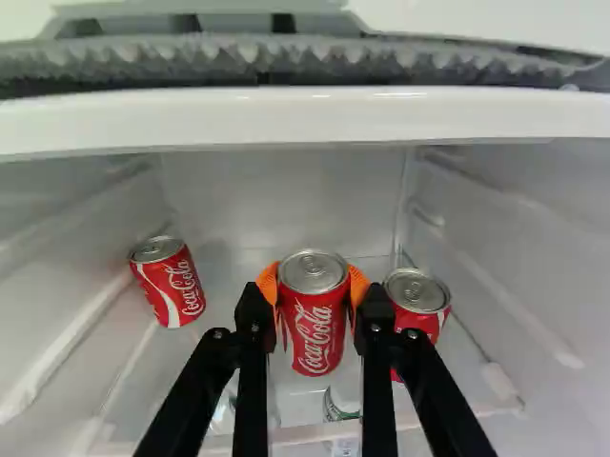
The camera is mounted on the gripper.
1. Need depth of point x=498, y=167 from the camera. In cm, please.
21.5cm
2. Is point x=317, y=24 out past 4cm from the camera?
yep
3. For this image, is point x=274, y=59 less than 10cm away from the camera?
yep
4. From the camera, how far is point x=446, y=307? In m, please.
0.185m
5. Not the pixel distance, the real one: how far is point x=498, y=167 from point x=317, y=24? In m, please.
0.232m
